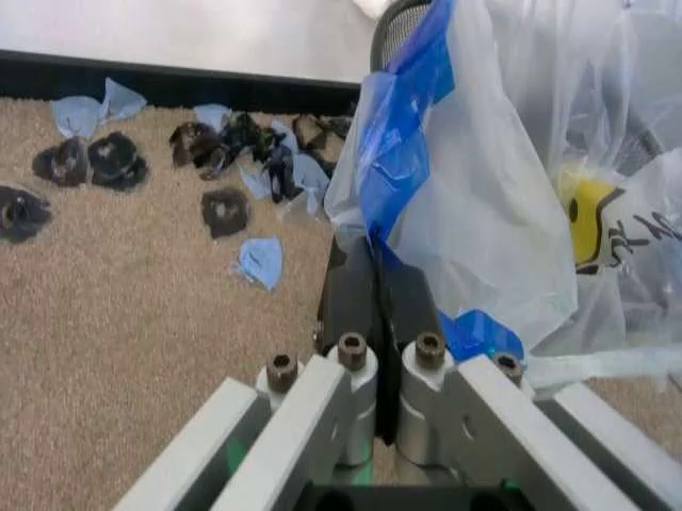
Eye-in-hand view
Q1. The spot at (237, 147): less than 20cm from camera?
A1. No.

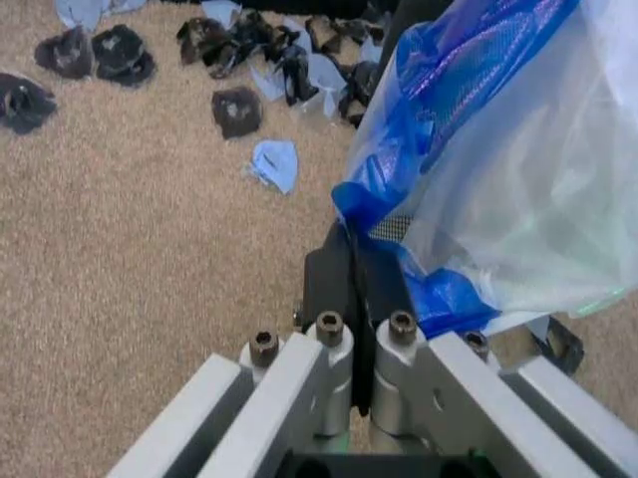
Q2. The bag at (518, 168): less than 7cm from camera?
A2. No.

